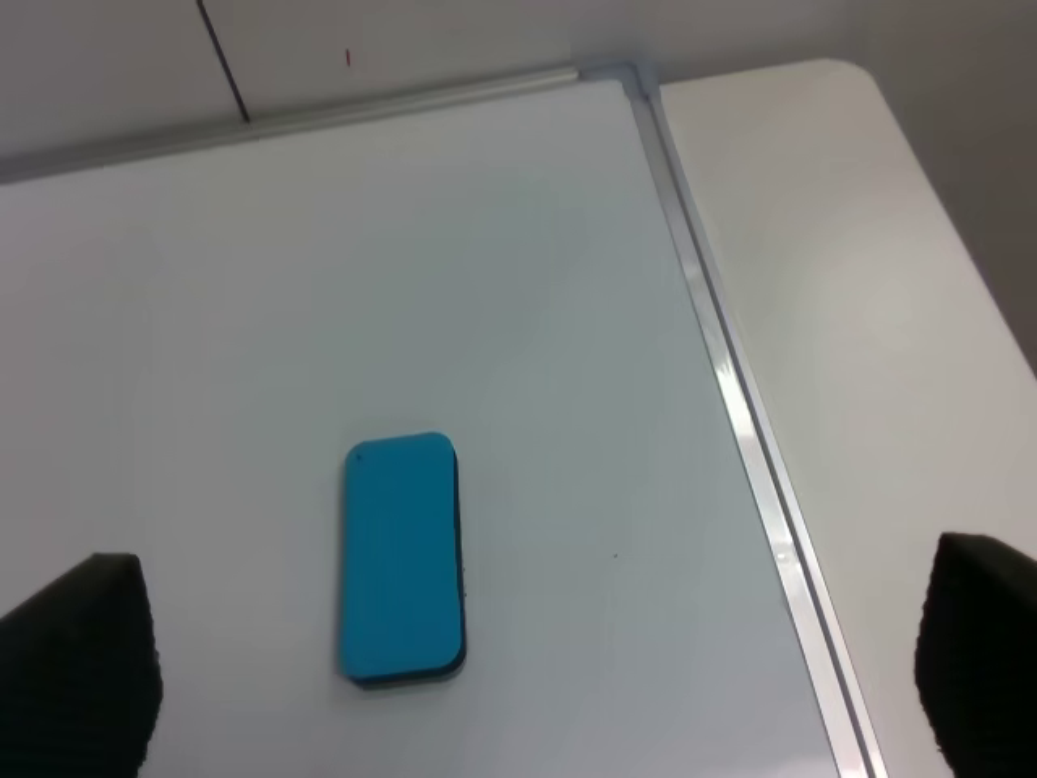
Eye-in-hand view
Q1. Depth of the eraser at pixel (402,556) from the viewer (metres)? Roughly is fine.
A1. I'd say 0.41 m.

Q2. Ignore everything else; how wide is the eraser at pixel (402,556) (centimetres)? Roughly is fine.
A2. 5 cm, roughly.

